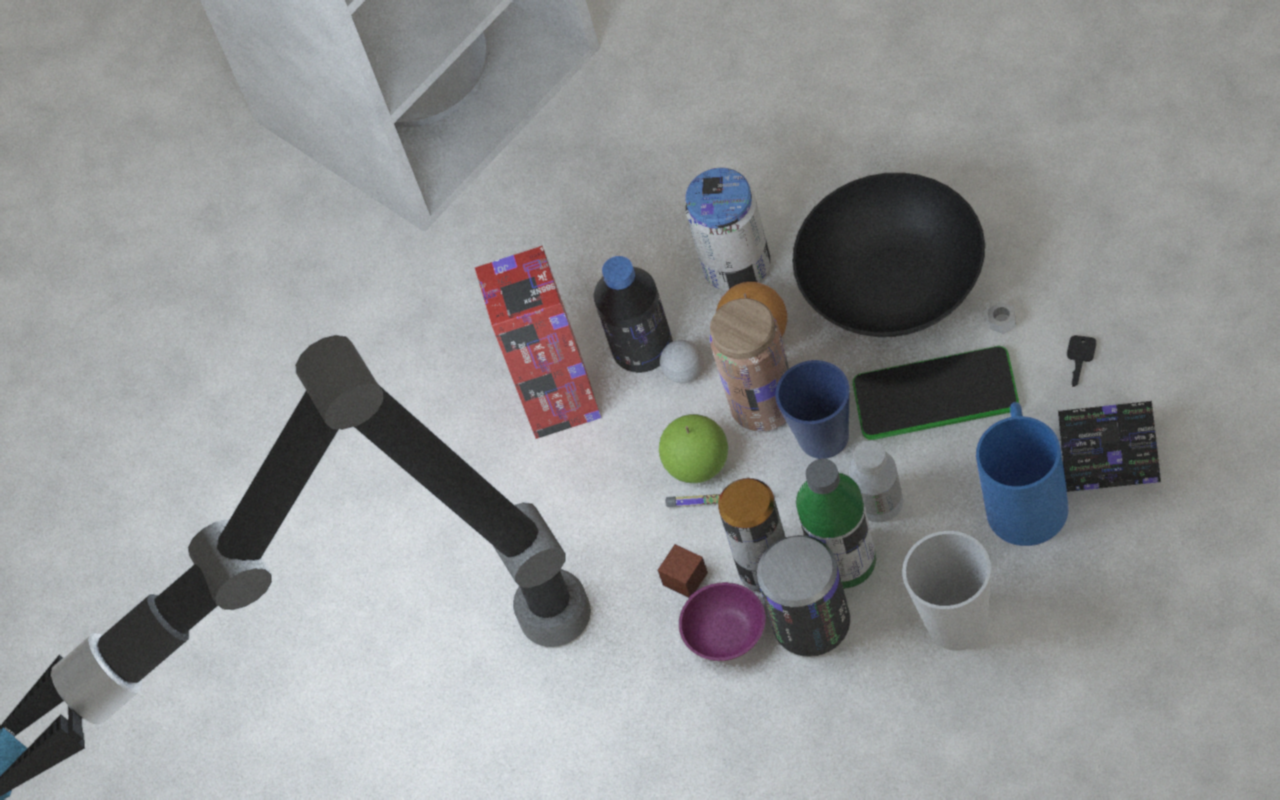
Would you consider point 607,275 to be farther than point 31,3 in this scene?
No

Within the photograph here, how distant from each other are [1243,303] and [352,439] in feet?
2.904

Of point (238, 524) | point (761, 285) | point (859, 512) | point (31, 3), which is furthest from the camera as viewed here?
point (31, 3)

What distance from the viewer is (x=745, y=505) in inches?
129.04

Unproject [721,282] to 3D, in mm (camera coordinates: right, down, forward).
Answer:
(81, -117, 3544)

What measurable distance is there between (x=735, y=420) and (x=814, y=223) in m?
0.218

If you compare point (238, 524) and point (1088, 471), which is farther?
point (1088, 471)

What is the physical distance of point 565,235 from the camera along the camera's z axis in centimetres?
363.1

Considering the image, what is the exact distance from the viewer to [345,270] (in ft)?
11.992

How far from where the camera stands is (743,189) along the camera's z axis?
136.43 inches

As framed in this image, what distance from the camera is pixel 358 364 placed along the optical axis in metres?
2.940

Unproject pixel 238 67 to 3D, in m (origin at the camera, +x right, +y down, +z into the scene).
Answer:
(-0.413, -0.342, 3.675)

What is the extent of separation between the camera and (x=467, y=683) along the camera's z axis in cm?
338.5

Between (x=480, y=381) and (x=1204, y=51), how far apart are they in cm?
80.5

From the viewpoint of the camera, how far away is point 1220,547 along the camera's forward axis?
3323 mm

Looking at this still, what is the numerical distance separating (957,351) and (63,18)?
1089 millimetres

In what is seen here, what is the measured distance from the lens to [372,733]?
3.375 metres
